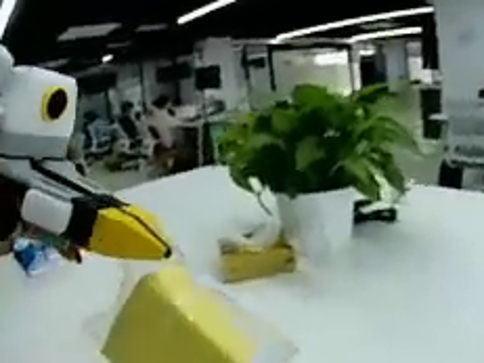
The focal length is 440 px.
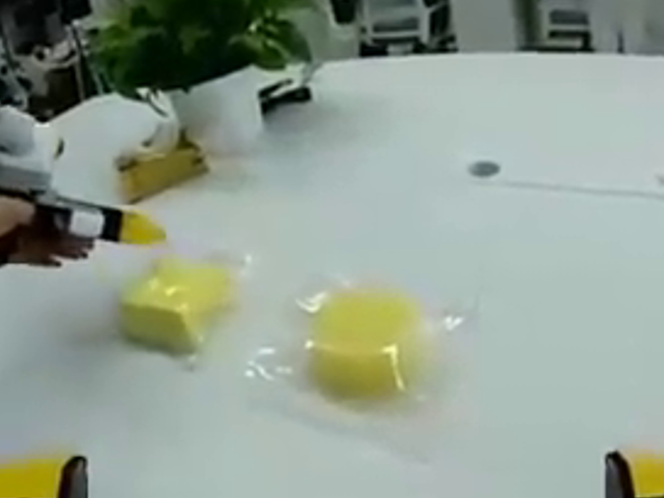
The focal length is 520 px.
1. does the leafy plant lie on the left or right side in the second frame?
Left
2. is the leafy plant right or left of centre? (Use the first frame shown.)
Right
